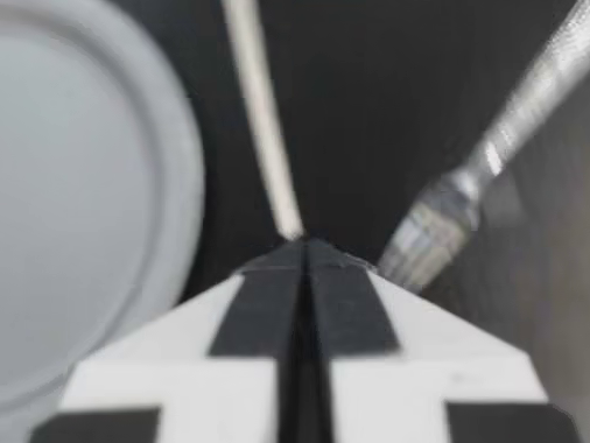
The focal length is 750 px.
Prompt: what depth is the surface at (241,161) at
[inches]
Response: 15.7 in

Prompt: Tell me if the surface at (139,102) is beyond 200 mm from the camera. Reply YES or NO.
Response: YES

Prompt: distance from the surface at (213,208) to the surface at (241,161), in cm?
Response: 2.9 cm

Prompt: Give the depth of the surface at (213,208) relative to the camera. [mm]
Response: 396 mm

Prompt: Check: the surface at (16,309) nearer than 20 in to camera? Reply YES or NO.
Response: YES

